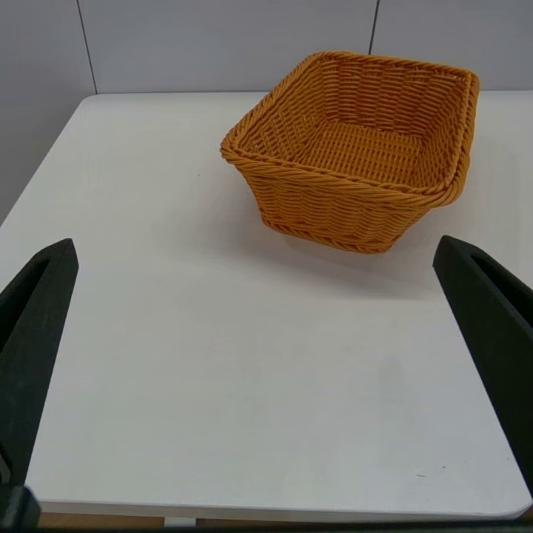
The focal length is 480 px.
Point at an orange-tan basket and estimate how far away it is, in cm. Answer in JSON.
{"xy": [347, 149], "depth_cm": 55.3}
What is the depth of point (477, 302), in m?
0.103
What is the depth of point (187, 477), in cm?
29.0
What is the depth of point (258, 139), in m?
0.452
